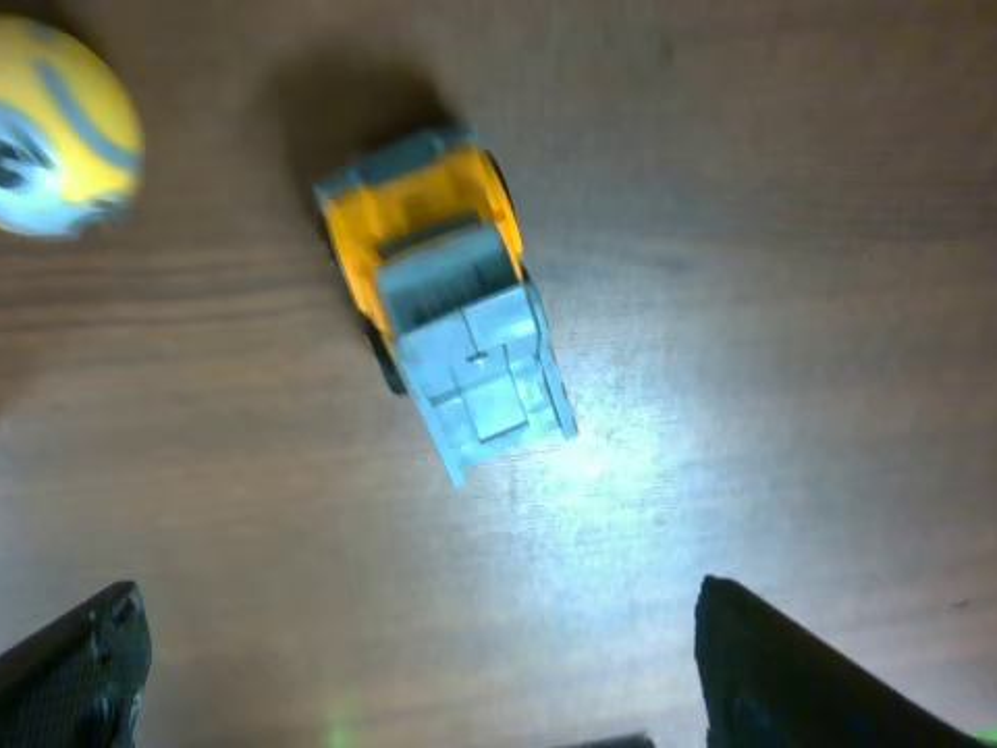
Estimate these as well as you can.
1. Vertical offset of the yellow ball at pixel (x=21, y=121) w.r.t. gripper axis, end-effector frame.
A. 58 mm down
B. 58 mm up
B
2. Test item: indicate whether the yellow ball at pixel (x=21, y=121) is located left or right of the gripper.
A. right
B. left
B
3. how far ahead of the gripper tips is the yellow ball at pixel (x=21, y=121) along its axis
A. 108 mm
B. 183 mm
A
